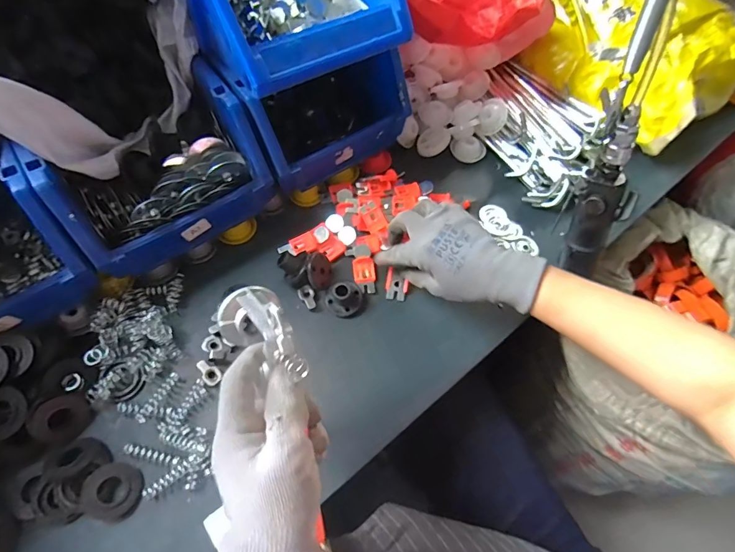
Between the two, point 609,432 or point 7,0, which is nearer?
point 7,0

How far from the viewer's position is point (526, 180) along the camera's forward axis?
57.4cm

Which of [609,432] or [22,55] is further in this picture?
[609,432]

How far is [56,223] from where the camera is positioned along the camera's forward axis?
0.363 meters

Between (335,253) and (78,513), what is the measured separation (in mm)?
345

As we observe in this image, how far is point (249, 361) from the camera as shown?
0.879 feet

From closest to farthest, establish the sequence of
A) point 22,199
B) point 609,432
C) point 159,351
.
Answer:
1. point 22,199
2. point 159,351
3. point 609,432

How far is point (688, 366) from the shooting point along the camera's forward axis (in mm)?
338

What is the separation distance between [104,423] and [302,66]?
39.0 centimetres

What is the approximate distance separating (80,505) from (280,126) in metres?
0.480

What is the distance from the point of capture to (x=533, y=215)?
1.806ft

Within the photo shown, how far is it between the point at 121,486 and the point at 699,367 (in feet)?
1.648

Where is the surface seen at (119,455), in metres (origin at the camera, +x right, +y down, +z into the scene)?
(-0.229, 0.166, 0.380)

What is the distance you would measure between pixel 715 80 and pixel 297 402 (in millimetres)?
735

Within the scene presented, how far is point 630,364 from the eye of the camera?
36.2 centimetres

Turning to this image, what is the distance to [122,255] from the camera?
40.1 centimetres

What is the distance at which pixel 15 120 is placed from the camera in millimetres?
324

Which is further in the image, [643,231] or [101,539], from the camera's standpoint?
[643,231]

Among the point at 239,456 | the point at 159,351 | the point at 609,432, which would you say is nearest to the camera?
the point at 239,456

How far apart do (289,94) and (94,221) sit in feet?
1.070

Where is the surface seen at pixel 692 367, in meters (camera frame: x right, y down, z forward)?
(0.263, 0.074, 0.336)

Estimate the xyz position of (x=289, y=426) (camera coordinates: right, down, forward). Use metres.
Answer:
(-0.043, 0.083, 0.229)

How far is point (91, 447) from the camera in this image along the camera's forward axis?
378 mm
